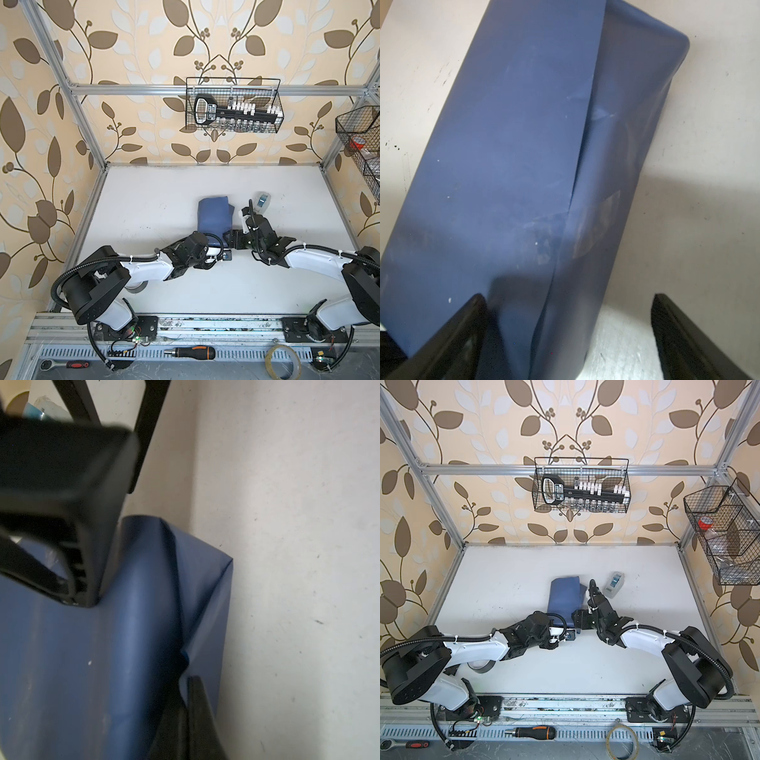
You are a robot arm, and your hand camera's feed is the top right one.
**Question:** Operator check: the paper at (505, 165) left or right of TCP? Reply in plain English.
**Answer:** Aligning the TCP with the paper at (505, 165) requires a shift to the left.

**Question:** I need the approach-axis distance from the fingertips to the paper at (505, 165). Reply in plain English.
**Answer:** Looking down the gripper's axis, the fingertips are behind the paper at (505, 165) by 39 millimeters.

